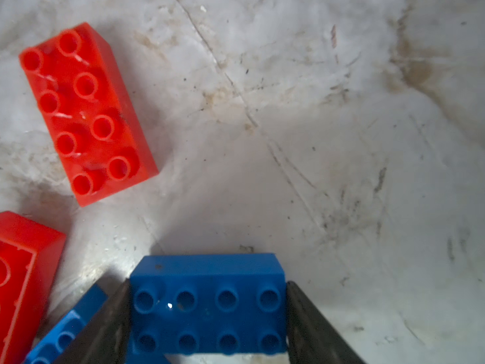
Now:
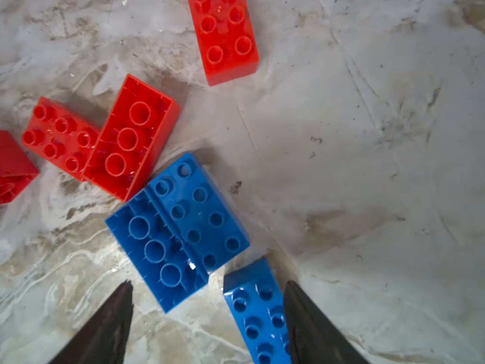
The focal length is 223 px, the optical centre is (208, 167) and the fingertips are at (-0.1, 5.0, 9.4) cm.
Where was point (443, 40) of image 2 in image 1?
[382, 109]
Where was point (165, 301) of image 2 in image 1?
out of view
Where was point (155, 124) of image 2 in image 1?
[16, 286]
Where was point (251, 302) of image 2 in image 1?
out of view
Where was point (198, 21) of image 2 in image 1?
[53, 139]
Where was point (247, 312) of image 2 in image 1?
out of view
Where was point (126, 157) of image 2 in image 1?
out of view
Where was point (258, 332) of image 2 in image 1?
out of view
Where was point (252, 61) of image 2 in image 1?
[138, 181]
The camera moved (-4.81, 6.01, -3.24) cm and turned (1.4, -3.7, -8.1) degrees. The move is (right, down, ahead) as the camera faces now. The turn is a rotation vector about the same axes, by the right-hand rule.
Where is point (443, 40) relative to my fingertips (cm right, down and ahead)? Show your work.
In image 1: (382, 109)
Lens distortion: small
Corrected for the turn = (382, 109) rotated by (-1.4, 3.7, 8.1) degrees = (412, 139)
Shift in y = 139 − 40 = 99 px
Pixels from centre = 139 − 167 = -28 px
Depth = (focal length × move down − pixels from centre × move ahead) / shift = (223 × 6.01 − (-28) × (-3.24)) / 99 = (1340.23 − 90.72) / 99 = 1249.51 / 99 = 12.6 cm
Right of the camera ≈ 13.3 cm
Down from the camera ≈ -6.8 cm
From the fingertips = (right, down, depth) − fingertips = (13.3, -6.8, 12.6) − (-0.1, 5.0, 9.4) = (13.4, -11.8, 3.2) cm
Between the fingers? no
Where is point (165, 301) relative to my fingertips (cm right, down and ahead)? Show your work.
In image 1: out of view, so can't triangulate
Depth ≈ 13.6 cm
Right of the camera ≈ -2.6 cm
Down from the camera ≈ 7.6 cm
From the fingertips = (right, down, depth) − fingertips = (-2.6, 7.6, 13.6) − (-0.1, 5.0, 9.4) = (-2.5, 2.6, 4.2) cm
Between the fingers? no
